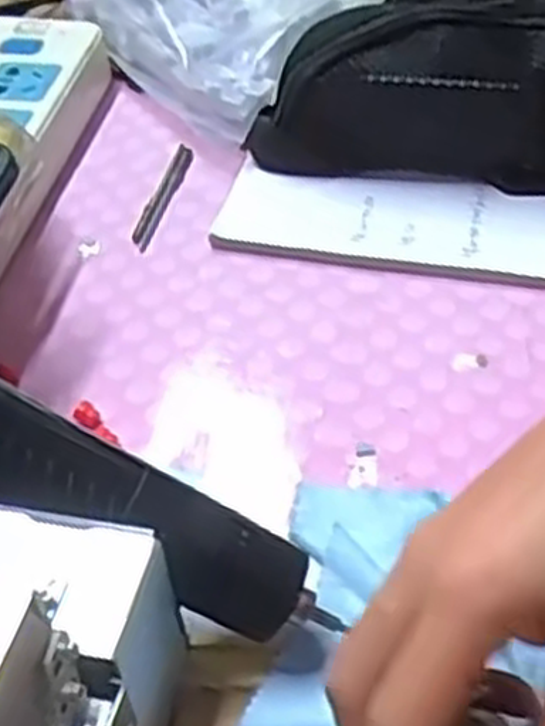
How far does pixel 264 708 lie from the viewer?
0.344m

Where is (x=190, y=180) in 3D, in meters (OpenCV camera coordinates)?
(-0.043, -0.097, 0.560)

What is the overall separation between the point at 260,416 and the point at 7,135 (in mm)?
176

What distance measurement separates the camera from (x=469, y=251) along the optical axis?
49.1cm

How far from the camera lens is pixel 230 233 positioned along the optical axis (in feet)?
1.693

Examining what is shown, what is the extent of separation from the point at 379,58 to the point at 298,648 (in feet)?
0.948

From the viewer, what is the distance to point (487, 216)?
50.7 centimetres

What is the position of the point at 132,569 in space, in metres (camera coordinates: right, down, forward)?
(-0.039, 0.059, 0.306)

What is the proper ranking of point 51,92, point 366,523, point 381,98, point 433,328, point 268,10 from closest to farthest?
1. point 366,523
2. point 433,328
3. point 381,98
4. point 51,92
5. point 268,10

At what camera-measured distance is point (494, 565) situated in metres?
0.251

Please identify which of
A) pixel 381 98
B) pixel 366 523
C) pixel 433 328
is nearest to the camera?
pixel 366 523

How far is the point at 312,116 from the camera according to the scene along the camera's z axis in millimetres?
529

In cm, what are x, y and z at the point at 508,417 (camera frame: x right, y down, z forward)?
(9.7, 2.2, 42.4)

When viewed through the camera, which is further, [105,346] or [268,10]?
[268,10]

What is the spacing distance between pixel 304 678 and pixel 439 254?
221mm

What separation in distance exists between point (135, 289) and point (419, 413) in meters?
0.153

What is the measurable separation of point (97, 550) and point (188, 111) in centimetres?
33.2

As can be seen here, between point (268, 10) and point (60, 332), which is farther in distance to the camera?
point (268, 10)

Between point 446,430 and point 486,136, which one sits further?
point 486,136

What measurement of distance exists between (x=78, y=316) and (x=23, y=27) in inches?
9.08

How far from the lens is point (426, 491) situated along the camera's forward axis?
0.396m

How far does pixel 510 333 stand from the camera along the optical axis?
1.496 ft

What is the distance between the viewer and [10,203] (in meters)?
0.481
